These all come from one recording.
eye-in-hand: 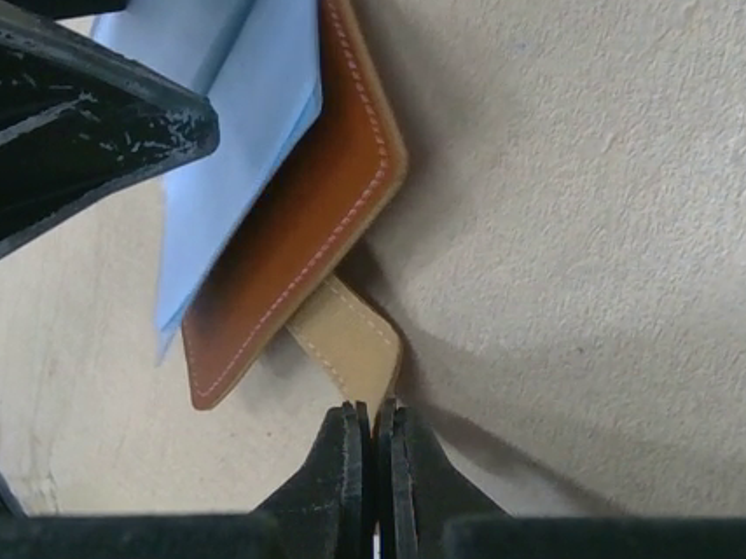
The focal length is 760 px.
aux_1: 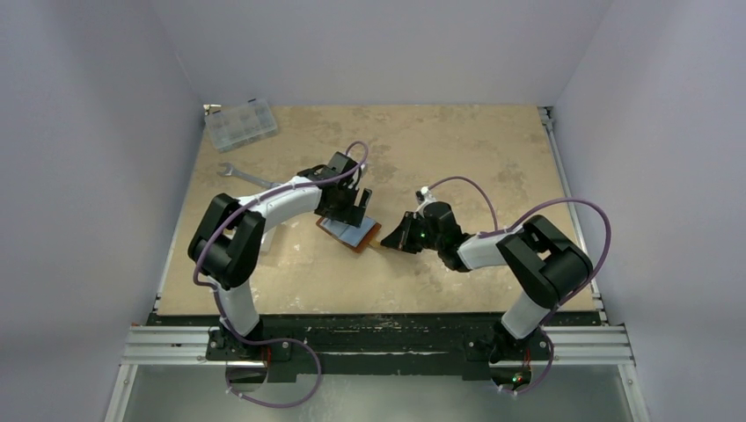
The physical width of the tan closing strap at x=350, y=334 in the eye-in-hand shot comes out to 0.7in.
